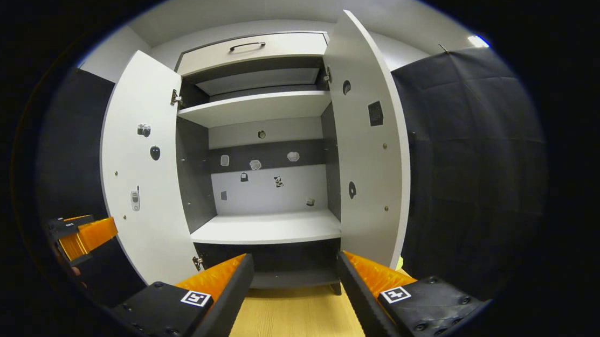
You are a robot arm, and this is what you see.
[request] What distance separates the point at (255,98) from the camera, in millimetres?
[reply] 352
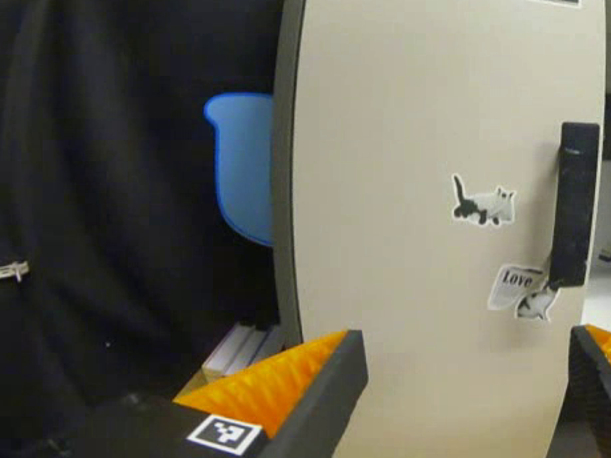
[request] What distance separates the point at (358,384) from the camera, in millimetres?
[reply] 156
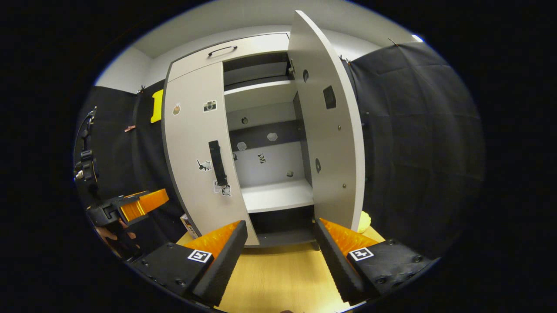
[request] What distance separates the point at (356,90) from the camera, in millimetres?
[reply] 757
